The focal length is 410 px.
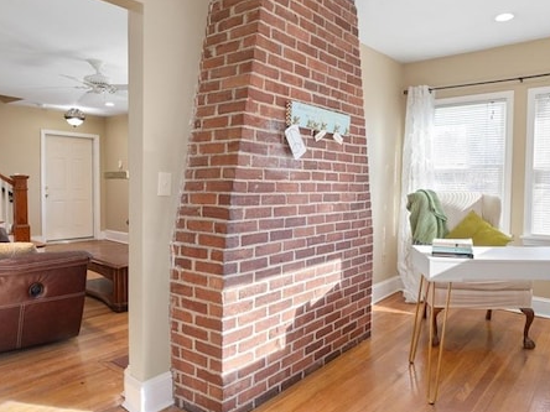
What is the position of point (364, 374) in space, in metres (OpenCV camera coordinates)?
(0.56, 1.03, 2.50)

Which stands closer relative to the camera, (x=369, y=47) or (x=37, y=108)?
(x=369, y=47)

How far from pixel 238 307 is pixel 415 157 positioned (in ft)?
8.84

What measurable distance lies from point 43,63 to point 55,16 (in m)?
1.48

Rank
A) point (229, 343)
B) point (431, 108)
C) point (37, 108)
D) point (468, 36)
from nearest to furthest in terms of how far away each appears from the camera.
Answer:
point (229, 343), point (468, 36), point (431, 108), point (37, 108)

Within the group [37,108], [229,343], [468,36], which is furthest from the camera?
[37,108]

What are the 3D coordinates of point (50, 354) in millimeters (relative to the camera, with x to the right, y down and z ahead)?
(-1502, 998, 2899)

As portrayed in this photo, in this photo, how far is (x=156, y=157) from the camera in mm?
2129

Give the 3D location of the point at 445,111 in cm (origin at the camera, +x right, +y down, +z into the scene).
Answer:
(171, -94, 397)

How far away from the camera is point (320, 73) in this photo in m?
2.49

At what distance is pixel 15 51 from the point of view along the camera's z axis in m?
4.11

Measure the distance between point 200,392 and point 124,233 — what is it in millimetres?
6007

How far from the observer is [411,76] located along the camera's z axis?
4152 mm

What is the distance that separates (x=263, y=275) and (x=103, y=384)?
117 cm

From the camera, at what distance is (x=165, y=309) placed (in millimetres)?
2219

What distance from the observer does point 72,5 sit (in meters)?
3.03

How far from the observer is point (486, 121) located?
3701 millimetres

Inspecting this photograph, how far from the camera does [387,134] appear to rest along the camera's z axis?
4041 millimetres

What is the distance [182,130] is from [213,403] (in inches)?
55.1

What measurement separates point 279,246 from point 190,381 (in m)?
0.82

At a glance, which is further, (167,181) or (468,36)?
(468,36)

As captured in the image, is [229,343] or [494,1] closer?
[229,343]

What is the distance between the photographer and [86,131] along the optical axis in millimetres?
7663
